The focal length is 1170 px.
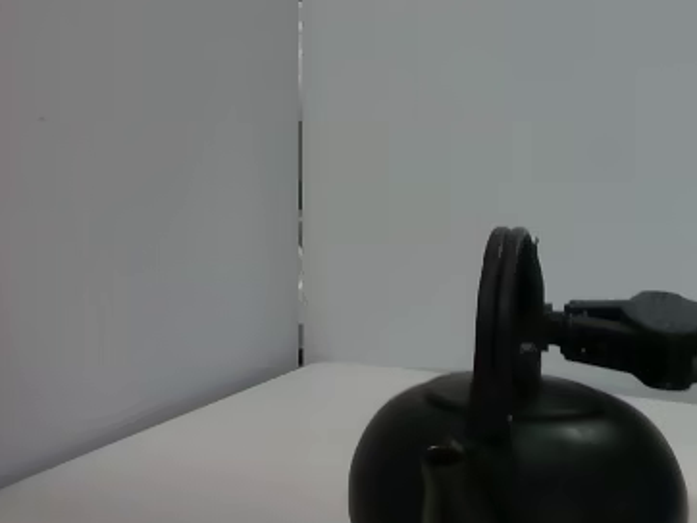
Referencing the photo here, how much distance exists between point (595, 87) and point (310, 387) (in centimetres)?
31.0

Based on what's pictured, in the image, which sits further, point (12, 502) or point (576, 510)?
point (12, 502)

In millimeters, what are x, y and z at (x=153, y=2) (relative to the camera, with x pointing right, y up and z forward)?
(-129, 172, 765)

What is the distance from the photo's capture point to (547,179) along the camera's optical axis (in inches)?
35.38

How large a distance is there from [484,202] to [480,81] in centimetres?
9.4

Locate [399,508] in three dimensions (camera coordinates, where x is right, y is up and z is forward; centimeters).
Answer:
(1.9, -9.4, 45.5)

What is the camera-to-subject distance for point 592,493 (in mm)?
438

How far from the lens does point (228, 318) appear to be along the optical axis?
88.3cm

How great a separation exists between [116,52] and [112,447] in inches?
9.93

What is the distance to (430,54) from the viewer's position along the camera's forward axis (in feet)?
3.022

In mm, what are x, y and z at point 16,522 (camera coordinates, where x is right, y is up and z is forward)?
(-174, -137, 610)

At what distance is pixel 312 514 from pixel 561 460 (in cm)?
21.7

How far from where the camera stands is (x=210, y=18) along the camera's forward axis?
2.731 ft

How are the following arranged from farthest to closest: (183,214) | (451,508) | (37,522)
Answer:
(183,214), (37,522), (451,508)

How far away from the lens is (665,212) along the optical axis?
0.867 m

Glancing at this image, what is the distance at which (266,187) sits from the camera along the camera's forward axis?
92.5 cm

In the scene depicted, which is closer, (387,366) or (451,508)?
(451,508)

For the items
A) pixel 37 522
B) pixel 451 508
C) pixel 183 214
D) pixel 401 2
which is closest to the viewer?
pixel 451 508

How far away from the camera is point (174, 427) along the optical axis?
794 mm

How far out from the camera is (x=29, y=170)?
0.665m

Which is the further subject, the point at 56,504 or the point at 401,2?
the point at 401,2

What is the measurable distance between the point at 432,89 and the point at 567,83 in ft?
0.345

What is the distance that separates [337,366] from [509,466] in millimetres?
545
